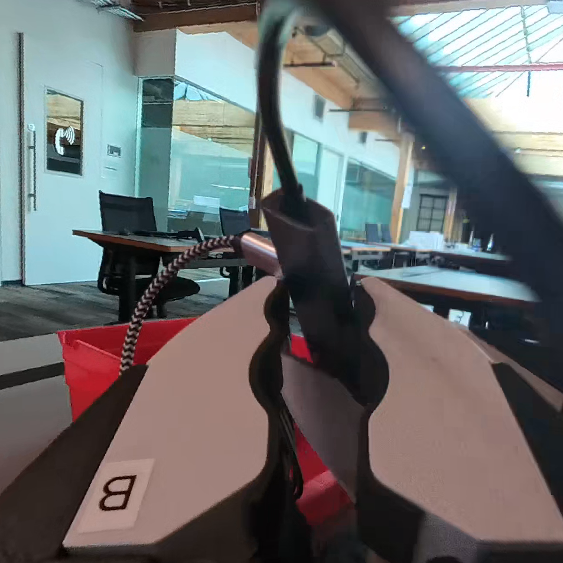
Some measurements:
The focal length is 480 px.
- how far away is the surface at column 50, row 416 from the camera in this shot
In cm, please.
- Around 51.7 centimeters
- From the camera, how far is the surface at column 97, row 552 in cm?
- Around 6.3 centimeters
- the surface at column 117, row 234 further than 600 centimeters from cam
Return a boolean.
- False
